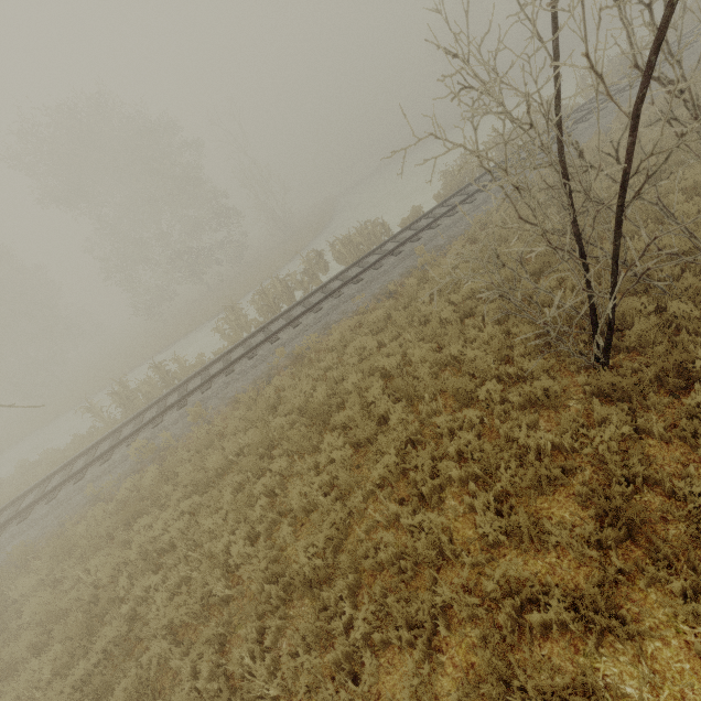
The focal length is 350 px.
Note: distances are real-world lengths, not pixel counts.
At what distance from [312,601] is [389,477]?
2142 millimetres

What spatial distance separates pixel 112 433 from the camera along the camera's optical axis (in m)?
13.6

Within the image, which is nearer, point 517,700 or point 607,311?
point 517,700

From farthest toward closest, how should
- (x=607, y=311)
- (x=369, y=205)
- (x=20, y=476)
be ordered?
(x=369, y=205) > (x=20, y=476) > (x=607, y=311)

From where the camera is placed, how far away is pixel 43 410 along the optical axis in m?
28.7

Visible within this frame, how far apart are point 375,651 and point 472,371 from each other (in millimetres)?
4726

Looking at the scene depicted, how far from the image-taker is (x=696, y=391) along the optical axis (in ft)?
15.1

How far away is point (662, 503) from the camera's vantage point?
4.11m

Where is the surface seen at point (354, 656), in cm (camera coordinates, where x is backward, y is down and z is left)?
(-439, 380, -5)

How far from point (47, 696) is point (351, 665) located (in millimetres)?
5151

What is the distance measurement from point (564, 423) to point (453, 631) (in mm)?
3101

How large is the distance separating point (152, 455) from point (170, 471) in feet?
5.25

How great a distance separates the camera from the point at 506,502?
5.02 metres

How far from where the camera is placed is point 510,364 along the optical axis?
23.4 feet

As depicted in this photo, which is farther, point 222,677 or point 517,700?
point 222,677

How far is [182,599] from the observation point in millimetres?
5853

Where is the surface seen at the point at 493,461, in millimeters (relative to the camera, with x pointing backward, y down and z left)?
(-5191, 1630, -2102)

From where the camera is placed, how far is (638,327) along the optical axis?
576 centimetres

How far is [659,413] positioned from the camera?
4.70m

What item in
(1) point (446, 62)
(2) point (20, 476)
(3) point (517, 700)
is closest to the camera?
(3) point (517, 700)

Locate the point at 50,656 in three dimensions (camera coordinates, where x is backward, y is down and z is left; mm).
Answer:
(-6678, 5788, 5684)
